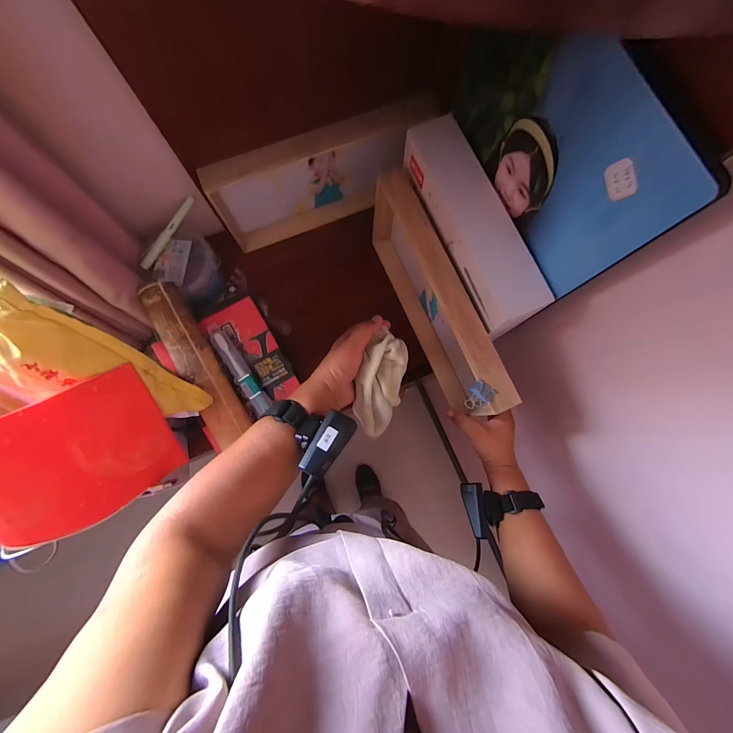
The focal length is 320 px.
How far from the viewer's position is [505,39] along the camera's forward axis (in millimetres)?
311

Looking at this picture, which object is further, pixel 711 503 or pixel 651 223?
pixel 711 503

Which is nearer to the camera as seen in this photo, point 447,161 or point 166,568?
point 166,568

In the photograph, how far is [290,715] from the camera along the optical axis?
0.153 meters

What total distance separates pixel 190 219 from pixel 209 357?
0.228 m

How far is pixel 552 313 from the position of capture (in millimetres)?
479

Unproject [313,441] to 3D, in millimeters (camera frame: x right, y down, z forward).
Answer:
(-55, 78, 333)

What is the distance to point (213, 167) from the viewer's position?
0.463 meters

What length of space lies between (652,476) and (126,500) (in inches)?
27.42

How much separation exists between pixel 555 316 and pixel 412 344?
0.233 meters

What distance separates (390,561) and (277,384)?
0.344m

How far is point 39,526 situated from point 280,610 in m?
0.361

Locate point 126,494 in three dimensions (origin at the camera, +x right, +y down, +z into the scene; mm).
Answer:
(-306, 163, 411)

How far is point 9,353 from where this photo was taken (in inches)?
12.08

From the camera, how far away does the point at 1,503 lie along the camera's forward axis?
33.6 centimetres

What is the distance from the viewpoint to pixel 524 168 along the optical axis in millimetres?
354

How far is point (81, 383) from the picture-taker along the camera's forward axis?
1.152 feet

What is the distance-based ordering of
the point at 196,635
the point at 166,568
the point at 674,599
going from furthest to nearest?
the point at 674,599
the point at 166,568
the point at 196,635

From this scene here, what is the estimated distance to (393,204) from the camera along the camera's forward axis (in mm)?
450

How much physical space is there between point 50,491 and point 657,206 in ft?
2.078

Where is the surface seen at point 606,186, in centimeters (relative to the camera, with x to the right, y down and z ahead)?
(20.5, -15.4, 27.5)

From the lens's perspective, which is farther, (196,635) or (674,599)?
(674,599)

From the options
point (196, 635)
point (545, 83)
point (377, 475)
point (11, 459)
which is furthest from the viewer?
point (377, 475)
